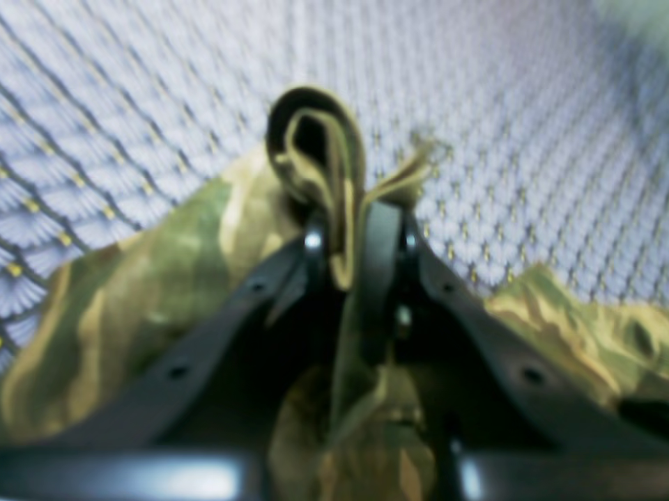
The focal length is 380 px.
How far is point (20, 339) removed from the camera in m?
0.20

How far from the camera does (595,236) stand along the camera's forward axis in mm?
360

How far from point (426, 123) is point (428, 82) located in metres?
0.05

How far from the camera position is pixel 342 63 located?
34.0 cm

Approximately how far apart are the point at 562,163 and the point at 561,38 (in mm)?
215

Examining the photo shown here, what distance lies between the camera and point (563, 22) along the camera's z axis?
497 millimetres

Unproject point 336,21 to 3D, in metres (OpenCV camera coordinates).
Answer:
(0.002, -0.216, 0.357)

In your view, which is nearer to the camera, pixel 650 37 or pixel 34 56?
pixel 34 56

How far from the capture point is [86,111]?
0.25 m

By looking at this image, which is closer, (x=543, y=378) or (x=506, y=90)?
(x=543, y=378)

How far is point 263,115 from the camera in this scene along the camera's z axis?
0.29m

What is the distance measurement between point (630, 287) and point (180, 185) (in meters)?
0.40

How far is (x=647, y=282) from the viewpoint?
0.36 metres

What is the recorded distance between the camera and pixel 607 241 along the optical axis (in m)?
0.36

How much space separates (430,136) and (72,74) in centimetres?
27.5

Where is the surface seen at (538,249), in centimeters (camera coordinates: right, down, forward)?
(18.4, -0.1, 33.2)

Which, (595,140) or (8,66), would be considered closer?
(8,66)

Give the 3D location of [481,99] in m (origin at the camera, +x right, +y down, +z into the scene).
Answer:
(0.153, -0.156, 0.386)

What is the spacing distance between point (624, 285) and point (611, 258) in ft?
0.09

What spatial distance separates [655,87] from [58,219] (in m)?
0.71

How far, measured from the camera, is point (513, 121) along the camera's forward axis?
38.7cm

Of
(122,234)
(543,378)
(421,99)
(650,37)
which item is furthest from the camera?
(650,37)

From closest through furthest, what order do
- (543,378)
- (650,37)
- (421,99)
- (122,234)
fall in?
(543,378) < (122,234) < (421,99) < (650,37)
